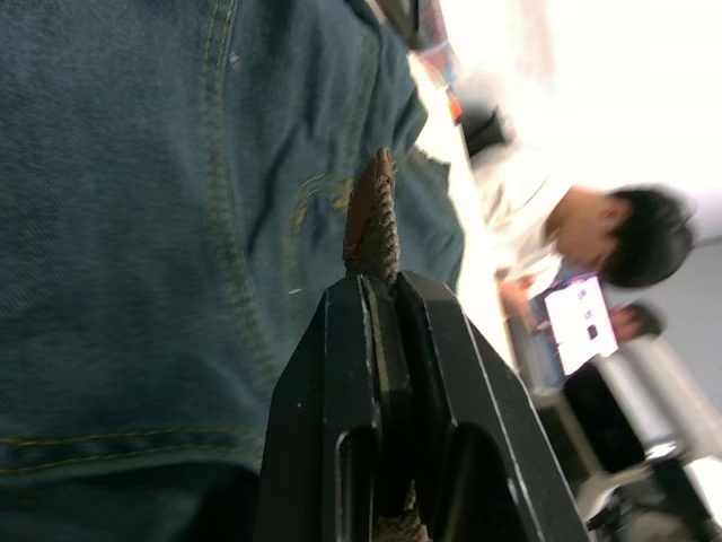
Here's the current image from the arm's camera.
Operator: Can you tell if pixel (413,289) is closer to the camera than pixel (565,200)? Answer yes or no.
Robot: Yes
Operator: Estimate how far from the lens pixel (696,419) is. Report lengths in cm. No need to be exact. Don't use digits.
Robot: Sixteen centimetres
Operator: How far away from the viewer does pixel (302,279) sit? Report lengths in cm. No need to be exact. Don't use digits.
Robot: Eighteen centimetres
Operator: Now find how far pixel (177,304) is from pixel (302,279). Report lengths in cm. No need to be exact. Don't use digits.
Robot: Six centimetres
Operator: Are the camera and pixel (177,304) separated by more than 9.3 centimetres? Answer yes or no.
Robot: Yes
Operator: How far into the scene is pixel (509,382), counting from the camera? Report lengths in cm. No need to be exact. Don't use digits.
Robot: Six centimetres
